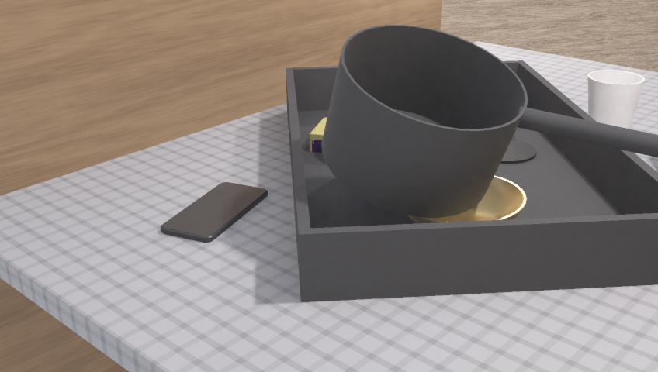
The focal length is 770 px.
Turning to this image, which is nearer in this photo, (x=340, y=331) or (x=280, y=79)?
(x=340, y=331)

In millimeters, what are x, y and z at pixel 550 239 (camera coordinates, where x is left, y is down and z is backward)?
(-214, 51, -744)

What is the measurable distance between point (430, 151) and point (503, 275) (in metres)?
0.143

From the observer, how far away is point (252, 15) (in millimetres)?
1377

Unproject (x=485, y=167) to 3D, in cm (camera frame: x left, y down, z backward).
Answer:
(-15.8, -1.8, -77.8)

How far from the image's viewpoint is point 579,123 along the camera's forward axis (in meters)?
0.762

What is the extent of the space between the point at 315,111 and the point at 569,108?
0.419 meters

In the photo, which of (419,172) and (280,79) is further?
(280,79)

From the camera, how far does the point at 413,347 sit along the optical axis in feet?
2.238

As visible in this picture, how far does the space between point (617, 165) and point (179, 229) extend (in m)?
0.524

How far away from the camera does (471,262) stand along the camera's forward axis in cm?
74.8

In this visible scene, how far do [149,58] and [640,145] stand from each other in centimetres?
79.0

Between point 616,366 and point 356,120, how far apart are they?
0.326 m

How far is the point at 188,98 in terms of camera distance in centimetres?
132.0

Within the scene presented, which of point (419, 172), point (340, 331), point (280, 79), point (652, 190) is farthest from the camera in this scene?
point (280, 79)

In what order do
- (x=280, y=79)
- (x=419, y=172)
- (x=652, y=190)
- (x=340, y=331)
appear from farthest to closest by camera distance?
(x=280, y=79)
(x=652, y=190)
(x=419, y=172)
(x=340, y=331)

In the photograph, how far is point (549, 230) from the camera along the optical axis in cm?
74.0

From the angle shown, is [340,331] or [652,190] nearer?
[340,331]

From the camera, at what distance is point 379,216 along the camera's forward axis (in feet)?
3.011

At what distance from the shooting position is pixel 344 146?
790mm

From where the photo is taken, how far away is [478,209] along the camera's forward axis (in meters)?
0.875

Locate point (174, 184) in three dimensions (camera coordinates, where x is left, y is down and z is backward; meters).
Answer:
(0.206, -0.003, -1.022)

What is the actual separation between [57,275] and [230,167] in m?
0.329
